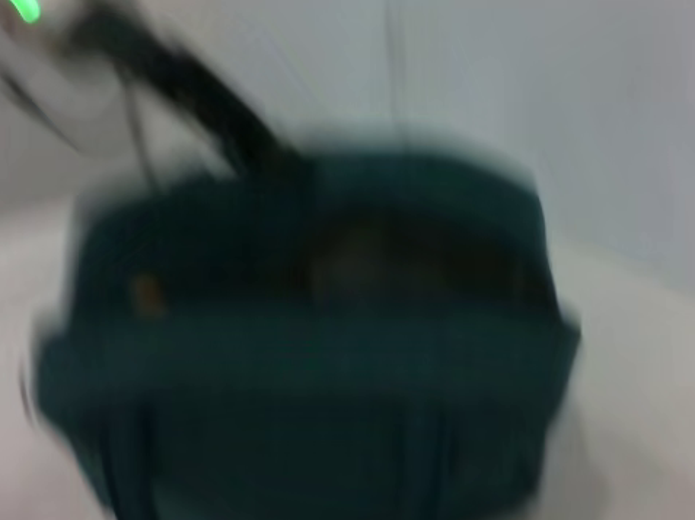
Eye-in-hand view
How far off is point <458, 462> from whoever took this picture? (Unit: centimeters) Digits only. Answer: 37.9
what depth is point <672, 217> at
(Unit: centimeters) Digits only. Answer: 59.4
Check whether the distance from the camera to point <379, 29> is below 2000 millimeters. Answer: Yep
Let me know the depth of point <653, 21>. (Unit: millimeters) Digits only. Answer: 545
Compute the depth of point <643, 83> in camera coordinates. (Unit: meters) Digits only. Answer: 0.570
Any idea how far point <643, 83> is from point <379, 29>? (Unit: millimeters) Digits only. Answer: 271
